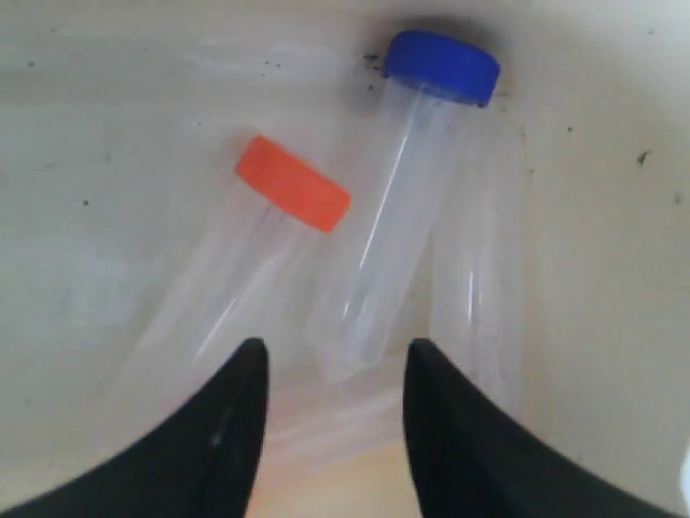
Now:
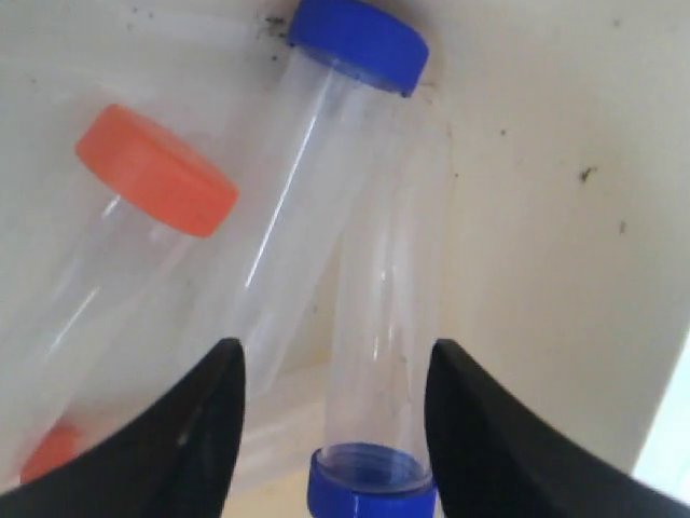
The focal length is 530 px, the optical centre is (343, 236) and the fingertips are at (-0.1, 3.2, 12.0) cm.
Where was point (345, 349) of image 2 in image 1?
[440, 329]
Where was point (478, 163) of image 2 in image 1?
[549, 158]
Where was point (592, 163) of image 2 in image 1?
[647, 147]
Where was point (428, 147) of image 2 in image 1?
[504, 149]
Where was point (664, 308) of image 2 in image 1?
out of view
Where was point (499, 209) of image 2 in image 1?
[571, 197]
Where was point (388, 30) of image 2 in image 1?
[464, 55]
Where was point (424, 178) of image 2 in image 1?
[503, 176]
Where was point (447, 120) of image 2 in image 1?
[521, 123]
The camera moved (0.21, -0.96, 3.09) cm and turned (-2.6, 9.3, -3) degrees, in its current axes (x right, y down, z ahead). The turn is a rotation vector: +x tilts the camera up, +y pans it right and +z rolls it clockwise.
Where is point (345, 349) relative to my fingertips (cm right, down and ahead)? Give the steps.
Match in image 1: (440, 329)
Lens distortion: small
Without the rotation = (440, 329) rotated by (2.6, -9.3, 3) degrees = (348, 306)
Shift in y = 306 - 349 = -43 px
Pixels from centre = 306 - 236 = 70 px
Depth = (focal length * move down - pixels from centre * move ahead) / shift = (530 * (-0.96) - 70 * 3.09) / (-43) = (-508.8 - 216.3) / (-43) = -725.1 / (-43) = 16.9 cm
Right of the camera = (x - centre x) * depth / focal length = (345 - 343) * 16.9 / 530 = 0.1 cm
Down from the camera = (y - centre y) * depth / focal length = (349 - 236) * 16.9 / 530 = 3.6 cm
From the fingertips = (right, down, depth) - fingertips = (0.1, 3.6, 16.9) - (-0.1, 3.2, 12.0) = (0.2, 0.4, 4.9) cm
Would closing now pinch that exact spot? no
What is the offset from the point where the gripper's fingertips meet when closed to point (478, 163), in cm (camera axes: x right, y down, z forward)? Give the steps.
Match in image 1: (549, 158)
Lens distortion: small
Without the rotation = (549, 158) rotated by (2.6, -9.3, 3) degrees = (460, 146)
Shift in x = 460 - 478 = -18 px
Pixels from centre = 460 - 343 = 117 px
Depth = (focal length * move right - pixels from centre * move ahead) / shift = (530 * 0.21 - 117 * 3.09) / (-18) = (111.3 - 361.53) / (-18) = -250.23 / (-18) = 13.9 cm
Right of the camera = (x - centre x) * depth / focal length = (478 - 343) * 13.9 / 530 = 3.5 cm
Down from the camera = (y - centre y) * depth / focal length = (163 - 236) * 13.9 / 530 = -1.9 cm
From the fingertips = (right, down, depth) - fingertips = (3.5, -1.9, 13.9) - (-0.1, 3.2, 12.0) = (3.6, -5.1, 1.9) cm
Would closing now pinch that exact spot? no
